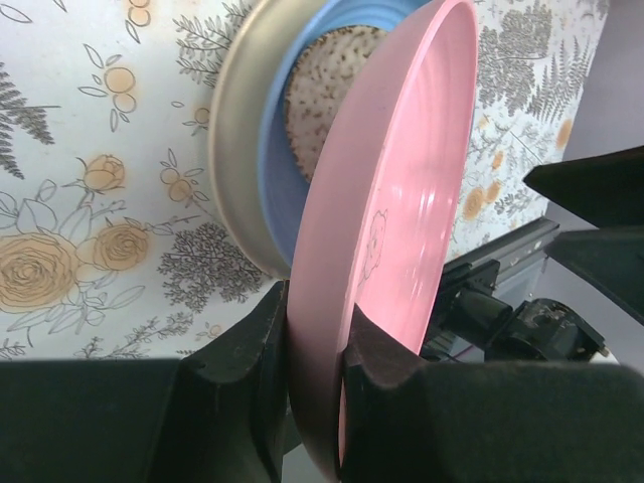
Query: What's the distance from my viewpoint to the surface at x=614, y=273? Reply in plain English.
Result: About 18.4 cm from the camera.
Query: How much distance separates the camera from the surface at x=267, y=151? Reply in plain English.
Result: It's roughly 19.9 cm from the lens.
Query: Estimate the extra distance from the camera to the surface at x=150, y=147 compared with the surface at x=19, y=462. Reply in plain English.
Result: Close to 16.8 cm.
